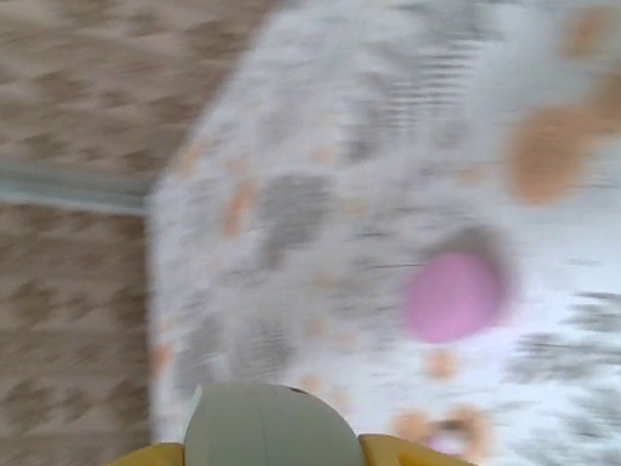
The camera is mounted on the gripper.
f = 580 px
which one is more distant the point at column 381, row 184 or the point at column 436, row 272
Answer:
the point at column 381, row 184
Estimate depth: the point at column 411, row 350.
Answer:
around 13.3 inches
Of the two, the point at column 412, row 12 and the point at column 172, row 275, which is closest to the camera?
Answer:
the point at column 412, row 12
What is the distance between the camera and the point at column 136, row 169?
Answer:
around 34.4 inches
Camera-to-point at column 337, row 293 range?
Answer:
around 16.0 inches
